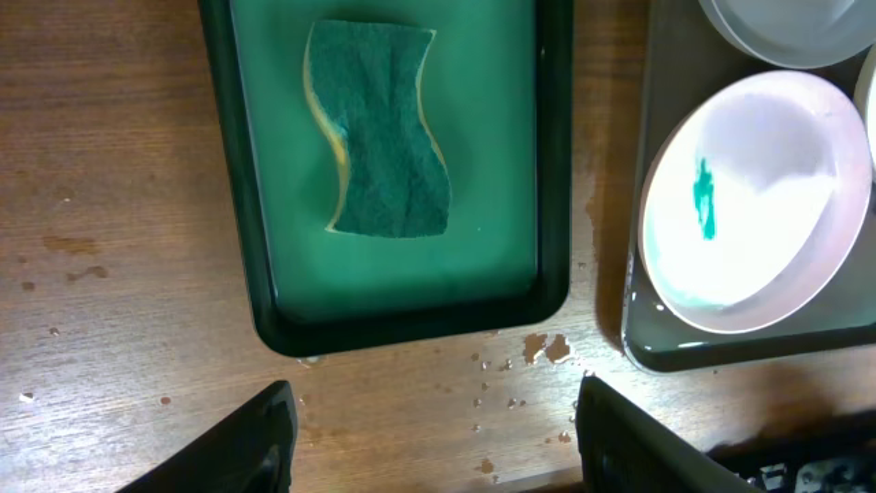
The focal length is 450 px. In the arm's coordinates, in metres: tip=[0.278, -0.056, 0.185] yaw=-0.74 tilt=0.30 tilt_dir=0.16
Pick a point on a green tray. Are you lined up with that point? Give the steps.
Green tray: at (351, 292)
Going straight down, the gripper lands at: (382, 242)
Gap right in the picture: about -0.019 m
Gap up in the picture: about -0.037 m
Picture right, in the arm's axes = (cos(yaw), sin(yaw)) = (cos(-0.74), sin(-0.74)) = (0.738, -0.674)
Picture up, in the arm's axes = (-sin(yaw), cos(yaw)) = (0.674, 0.738)
Move = gap right * picture right + gap up * picture up = -0.019 * (0.738, -0.674) + (-0.037) * (0.674, 0.738) = (-0.039, -0.014) m
Goal = tip + move = (0.278, -0.056) + (-0.039, -0.014) = (0.239, -0.070) m
Distance to move = sqrt((-0.039)^2 + (-0.014)^2) = 0.041 m
Lined up (within 0.02 m)? 0.041 >= 0.02, so no
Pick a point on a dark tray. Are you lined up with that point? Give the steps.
Dark tray: at (299, 340)
Going straight down, the gripper lands at: (382, 242)
Gap right in the picture: about -0.051 m
Gap up in the picture: about -0.061 m
Picture right, in the arm's axes = (cos(yaw), sin(yaw)) = (cos(-0.74), sin(-0.74)) = (0.738, -0.674)
Picture up, in the arm's axes = (-sin(yaw), cos(yaw)) = (0.674, 0.738)
Move = gap right * picture right + gap up * picture up = -0.051 * (0.738, -0.674) + (-0.061) * (0.674, 0.738) = (-0.079, -0.011) m
Goal = tip + move = (0.278, -0.056) + (-0.079, -0.011) = (0.199, -0.067) m
Distance to move = sqrt((-0.079)^2 + (-0.011)^2) = 0.080 m
Lined up (within 0.02 m)? 0.080 >= 0.02, so no
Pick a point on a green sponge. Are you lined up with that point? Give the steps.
Green sponge: at (363, 56)
Going straight down, the gripper lands at: (382, 242)
Gap right in the picture: about -0.008 m
Gap up in the picture: about 0.101 m
Picture right, in the arm's axes = (cos(yaw), sin(yaw)) = (cos(-0.74), sin(-0.74)) = (0.738, -0.674)
Picture up, in the arm's axes = (-sin(yaw), cos(yaw)) = (0.674, 0.738)
Move = gap right * picture right + gap up * picture up = -0.008 * (0.738, -0.674) + 0.101 * (0.674, 0.738) = (0.062, 0.080) m
Goal = tip + move = (0.278, -0.056) + (0.062, 0.080) = (0.340, 0.024) m
Distance to move = sqrt(0.062^2 + 0.080^2) = 0.101 m
Lined up (within 0.02 m)? 0.101 >= 0.02, so no
